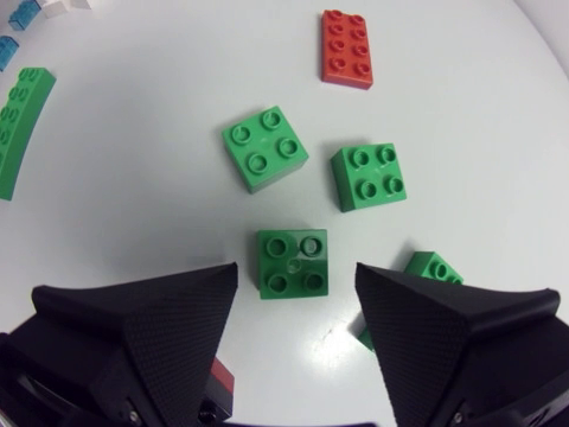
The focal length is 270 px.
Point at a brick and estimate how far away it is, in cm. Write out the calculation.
Pixel: (293, 254)
Endpoints: (259, 264), (327, 264)
Size in pixels = 327 − 259 = 68 px
Actual size ≈ 3.1 cm
Depth = focal length × actual size ÷ size in pixels = 270 × 3.1 ÷ 68 = 12.3 cm
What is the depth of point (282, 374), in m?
0.126
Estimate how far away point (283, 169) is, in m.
0.124
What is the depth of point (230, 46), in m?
0.149
